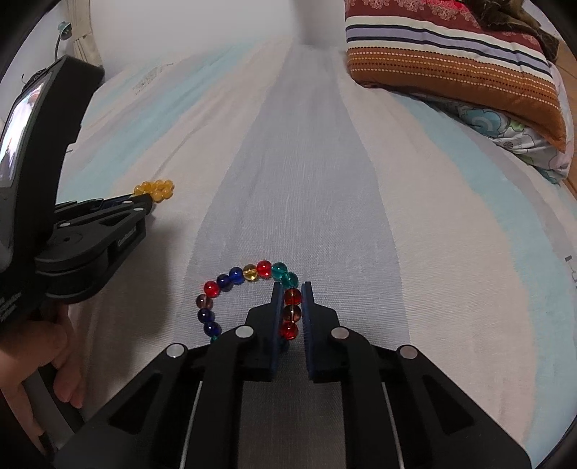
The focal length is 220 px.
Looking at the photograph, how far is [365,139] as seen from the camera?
264 millimetres

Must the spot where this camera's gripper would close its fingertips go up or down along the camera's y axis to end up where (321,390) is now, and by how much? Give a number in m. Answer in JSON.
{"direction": "down", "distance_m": 0.048}

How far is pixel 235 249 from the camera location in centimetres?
15.2

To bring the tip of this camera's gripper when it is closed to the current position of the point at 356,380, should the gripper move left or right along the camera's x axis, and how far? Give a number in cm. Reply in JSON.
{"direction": "right", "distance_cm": 1.6}

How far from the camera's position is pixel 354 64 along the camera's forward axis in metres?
0.442

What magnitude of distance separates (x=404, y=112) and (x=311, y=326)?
45.4 centimetres

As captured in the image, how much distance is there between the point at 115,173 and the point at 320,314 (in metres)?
0.302

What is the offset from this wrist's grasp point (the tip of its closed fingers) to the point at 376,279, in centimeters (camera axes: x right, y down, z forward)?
(5.4, -0.6, 1.2)

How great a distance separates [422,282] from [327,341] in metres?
0.104

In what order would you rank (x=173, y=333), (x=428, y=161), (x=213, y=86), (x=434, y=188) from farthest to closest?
(x=213, y=86), (x=428, y=161), (x=434, y=188), (x=173, y=333)

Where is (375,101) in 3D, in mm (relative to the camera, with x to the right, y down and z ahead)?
(171, -281, 384)

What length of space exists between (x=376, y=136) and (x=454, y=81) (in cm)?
35.7

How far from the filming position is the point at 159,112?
341 millimetres

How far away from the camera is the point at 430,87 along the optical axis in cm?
39.0

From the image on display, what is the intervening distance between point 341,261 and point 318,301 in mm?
34

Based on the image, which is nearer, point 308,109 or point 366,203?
point 366,203

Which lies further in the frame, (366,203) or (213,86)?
(213,86)

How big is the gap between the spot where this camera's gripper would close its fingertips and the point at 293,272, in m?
0.019

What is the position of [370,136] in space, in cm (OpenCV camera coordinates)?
(10.4, -13.4, 27.1)

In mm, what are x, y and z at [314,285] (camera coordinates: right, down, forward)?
(13, 32, 138)

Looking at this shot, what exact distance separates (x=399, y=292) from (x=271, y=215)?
11.1 centimetres

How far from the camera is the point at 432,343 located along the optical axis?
112 mm

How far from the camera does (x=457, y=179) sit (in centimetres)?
22.4

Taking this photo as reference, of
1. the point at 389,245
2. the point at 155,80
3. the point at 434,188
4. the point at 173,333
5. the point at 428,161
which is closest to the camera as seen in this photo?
the point at 173,333

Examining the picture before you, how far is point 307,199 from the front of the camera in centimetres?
18.5

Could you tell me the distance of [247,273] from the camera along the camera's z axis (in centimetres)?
13.7

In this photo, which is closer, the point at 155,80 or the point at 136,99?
the point at 136,99
